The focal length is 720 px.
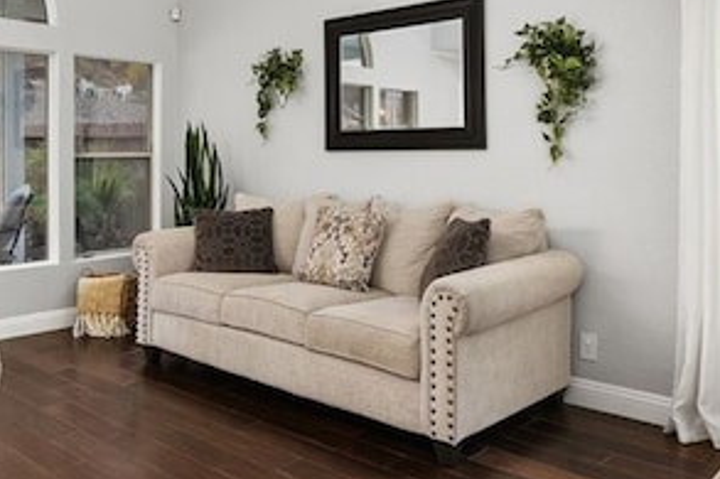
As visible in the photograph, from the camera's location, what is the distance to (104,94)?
17.3 ft

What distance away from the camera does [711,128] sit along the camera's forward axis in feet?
10.3

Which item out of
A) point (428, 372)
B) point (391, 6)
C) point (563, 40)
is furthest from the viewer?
point (391, 6)

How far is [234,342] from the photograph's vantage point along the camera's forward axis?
12.4ft

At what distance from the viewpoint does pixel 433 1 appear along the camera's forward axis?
4.11 m

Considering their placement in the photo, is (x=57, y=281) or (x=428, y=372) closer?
(x=428, y=372)

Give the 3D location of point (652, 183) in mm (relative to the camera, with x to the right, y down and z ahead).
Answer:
(1360, -282, 3468)

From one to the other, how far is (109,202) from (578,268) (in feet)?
11.5

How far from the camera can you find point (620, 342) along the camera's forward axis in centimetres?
364

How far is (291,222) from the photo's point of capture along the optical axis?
4468 millimetres

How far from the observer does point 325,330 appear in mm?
3315

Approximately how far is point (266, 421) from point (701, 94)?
2.44m

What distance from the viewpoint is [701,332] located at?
328 cm

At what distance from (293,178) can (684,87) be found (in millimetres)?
2597

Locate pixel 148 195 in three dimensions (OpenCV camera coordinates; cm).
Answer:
(-171, -37, 568)

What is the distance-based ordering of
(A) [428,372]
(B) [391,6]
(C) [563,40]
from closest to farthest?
(A) [428,372]
(C) [563,40]
(B) [391,6]

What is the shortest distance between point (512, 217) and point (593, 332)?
2.27ft

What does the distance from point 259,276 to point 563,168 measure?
1822 mm

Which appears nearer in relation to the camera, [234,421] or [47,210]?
[234,421]

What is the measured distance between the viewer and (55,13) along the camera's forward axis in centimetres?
481

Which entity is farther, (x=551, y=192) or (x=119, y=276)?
(x=119, y=276)

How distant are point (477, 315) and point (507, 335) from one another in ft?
1.19

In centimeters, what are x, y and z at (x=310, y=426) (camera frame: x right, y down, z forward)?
(-24, 85, 345)
